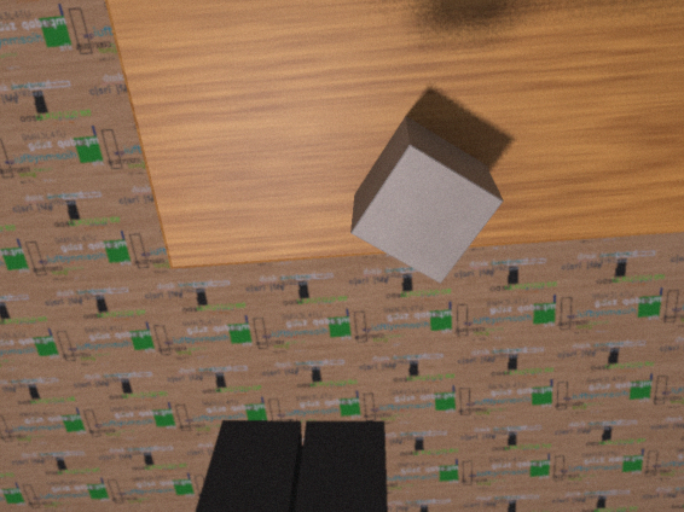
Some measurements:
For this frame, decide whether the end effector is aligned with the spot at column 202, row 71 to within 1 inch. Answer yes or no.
No
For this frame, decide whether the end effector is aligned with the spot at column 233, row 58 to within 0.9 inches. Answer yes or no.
No
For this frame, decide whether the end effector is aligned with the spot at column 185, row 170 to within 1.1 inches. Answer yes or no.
No
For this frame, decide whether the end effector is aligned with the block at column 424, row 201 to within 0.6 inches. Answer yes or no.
No
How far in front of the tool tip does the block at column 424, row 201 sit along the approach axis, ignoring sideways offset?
About 13.2 centimeters along the axis.
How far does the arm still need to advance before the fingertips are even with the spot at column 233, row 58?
Around 17.4 centimeters forward.
